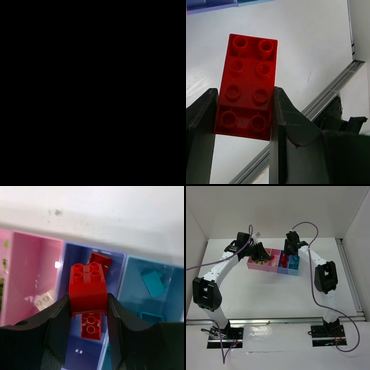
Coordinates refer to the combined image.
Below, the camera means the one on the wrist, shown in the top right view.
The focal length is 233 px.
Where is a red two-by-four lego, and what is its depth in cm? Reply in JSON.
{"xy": [248, 86], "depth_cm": 13.5}
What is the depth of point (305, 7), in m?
0.527
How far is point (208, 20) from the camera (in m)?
0.366
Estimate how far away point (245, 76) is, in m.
0.138
